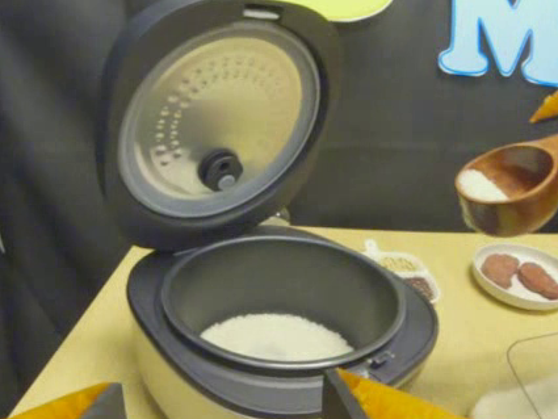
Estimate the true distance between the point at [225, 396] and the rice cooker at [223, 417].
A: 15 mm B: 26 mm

B

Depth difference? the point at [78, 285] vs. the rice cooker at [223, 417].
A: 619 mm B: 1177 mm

A

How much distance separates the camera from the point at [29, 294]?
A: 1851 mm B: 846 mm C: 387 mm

B

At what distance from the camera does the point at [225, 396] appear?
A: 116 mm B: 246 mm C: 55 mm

B

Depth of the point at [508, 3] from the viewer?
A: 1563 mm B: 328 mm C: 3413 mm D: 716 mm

D

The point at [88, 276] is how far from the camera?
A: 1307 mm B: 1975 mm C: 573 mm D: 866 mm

D

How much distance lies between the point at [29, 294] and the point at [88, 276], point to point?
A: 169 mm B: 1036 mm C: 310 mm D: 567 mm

A

